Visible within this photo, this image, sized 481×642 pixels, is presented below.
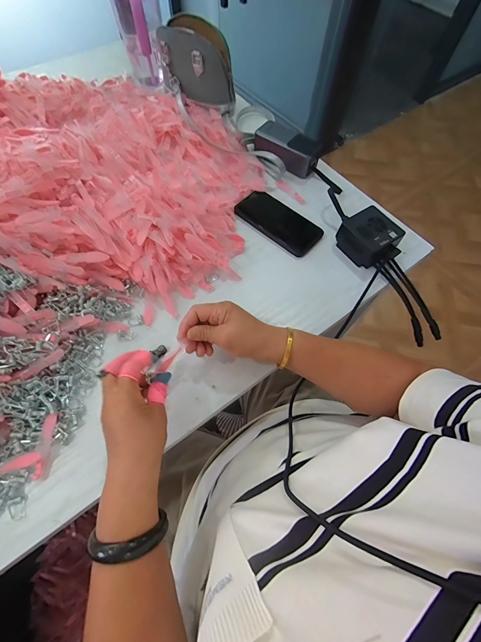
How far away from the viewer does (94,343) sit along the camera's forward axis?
0.416 metres

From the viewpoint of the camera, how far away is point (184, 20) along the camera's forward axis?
0.579 metres

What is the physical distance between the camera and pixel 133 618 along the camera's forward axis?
9.55 inches

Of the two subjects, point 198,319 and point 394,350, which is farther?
point 394,350

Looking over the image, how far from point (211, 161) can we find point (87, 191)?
0.783 feet

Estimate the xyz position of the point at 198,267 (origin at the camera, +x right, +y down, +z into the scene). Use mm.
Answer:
(-67, -86, 463)

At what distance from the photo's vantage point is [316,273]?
48.6cm

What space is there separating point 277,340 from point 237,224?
266 millimetres

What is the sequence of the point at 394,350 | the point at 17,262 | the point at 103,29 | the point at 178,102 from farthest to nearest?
the point at 394,350, the point at 103,29, the point at 178,102, the point at 17,262

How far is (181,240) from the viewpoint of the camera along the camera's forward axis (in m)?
0.464

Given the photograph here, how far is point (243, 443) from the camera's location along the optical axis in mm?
432

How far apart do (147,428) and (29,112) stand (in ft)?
2.346

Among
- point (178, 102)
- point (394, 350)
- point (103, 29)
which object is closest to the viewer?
point (178, 102)

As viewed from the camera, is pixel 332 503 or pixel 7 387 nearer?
pixel 332 503

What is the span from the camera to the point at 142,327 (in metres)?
0.433

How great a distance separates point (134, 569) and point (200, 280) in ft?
1.162

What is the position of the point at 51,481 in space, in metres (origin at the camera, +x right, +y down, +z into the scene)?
(-0.226, 0.192, 0.344)

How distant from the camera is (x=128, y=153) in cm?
55.6

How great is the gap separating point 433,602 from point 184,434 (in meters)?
0.276

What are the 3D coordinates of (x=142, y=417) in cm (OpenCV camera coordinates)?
(-9.9, 9.8, 29.3)

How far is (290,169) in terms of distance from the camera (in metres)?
0.587

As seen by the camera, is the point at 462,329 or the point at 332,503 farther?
the point at 462,329

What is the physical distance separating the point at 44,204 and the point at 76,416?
0.310 meters
